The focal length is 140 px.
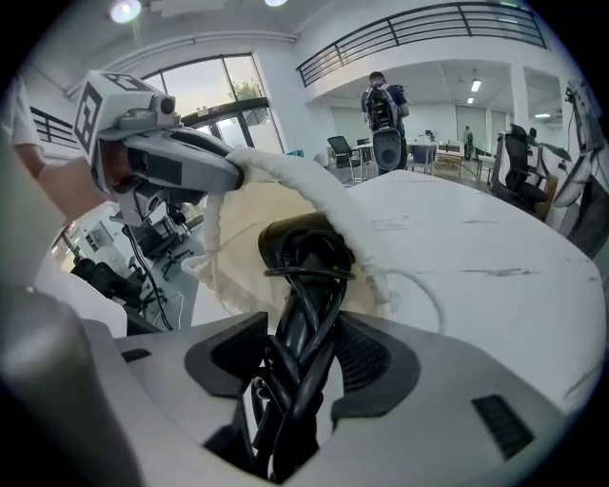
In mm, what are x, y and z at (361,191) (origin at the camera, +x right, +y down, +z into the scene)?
(169, -141, 384)

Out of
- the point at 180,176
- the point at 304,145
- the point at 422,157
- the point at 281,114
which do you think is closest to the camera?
the point at 180,176

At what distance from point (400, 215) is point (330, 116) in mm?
6231

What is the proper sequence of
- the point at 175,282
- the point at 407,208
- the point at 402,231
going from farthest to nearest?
the point at 175,282
the point at 407,208
the point at 402,231

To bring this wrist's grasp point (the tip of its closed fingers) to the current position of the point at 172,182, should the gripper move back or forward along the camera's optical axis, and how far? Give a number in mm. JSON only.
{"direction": "back", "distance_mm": 19}

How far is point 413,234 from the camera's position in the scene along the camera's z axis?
20.3 centimetres

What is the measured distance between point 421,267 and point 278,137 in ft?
16.836

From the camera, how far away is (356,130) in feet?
16.917

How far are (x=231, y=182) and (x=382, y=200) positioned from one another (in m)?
0.332

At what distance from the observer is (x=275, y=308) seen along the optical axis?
0.571 feet

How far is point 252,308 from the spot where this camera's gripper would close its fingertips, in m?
0.105

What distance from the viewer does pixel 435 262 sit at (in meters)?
0.151

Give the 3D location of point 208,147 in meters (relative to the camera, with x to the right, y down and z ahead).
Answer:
(-0.095, -0.095, 0.116)

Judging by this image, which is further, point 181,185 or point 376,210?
point 376,210

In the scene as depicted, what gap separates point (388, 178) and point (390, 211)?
0.768 ft

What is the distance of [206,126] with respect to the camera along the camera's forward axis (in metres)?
2.699

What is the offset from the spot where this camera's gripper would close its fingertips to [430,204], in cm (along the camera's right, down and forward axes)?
(28.6, -13.1, 14.0)

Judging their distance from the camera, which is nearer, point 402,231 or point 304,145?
point 402,231

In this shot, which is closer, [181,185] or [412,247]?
[181,185]

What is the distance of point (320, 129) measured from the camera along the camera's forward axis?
4.356 meters

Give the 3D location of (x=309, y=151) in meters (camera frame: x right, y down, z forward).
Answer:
(0.257, -3.061, 4.469)

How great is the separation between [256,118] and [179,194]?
4956 millimetres

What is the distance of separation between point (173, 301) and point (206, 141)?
2.160 meters

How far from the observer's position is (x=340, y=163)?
8.515 feet

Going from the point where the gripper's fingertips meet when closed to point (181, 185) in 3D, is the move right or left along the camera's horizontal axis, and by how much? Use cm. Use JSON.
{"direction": "left", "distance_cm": 8.9}

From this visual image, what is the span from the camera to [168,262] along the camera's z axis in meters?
2.014

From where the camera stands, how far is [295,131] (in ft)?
12.838
